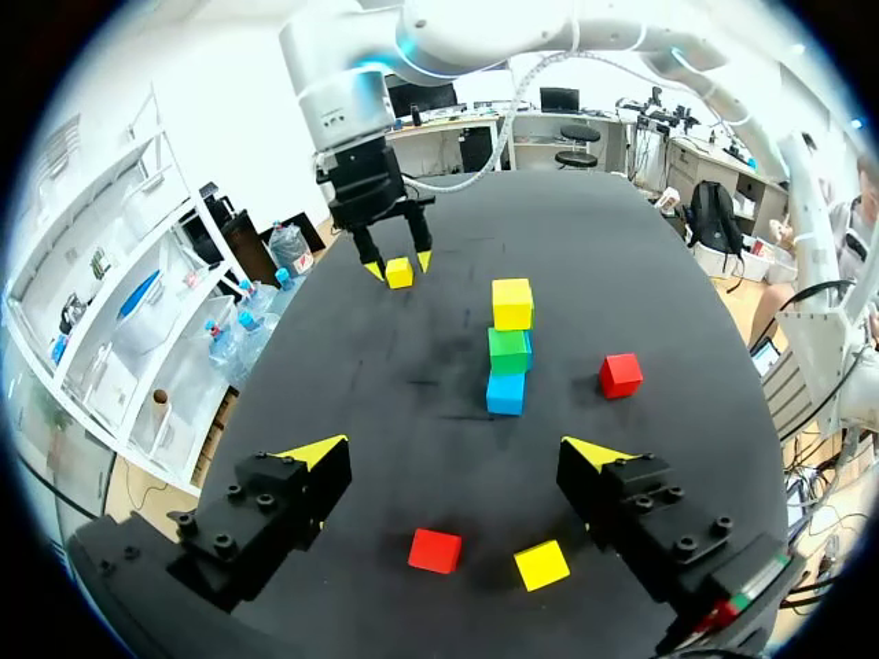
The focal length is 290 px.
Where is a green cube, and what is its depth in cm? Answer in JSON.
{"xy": [508, 346], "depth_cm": 22.8}
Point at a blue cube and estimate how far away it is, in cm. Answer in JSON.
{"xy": [504, 397], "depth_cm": 23.2}
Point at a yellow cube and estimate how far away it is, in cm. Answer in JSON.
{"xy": [541, 563], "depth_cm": 14.1}
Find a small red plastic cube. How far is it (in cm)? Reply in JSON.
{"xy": [434, 552], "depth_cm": 15.7}
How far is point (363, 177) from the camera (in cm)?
26.6
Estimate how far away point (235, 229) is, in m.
1.290
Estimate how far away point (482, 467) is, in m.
0.224
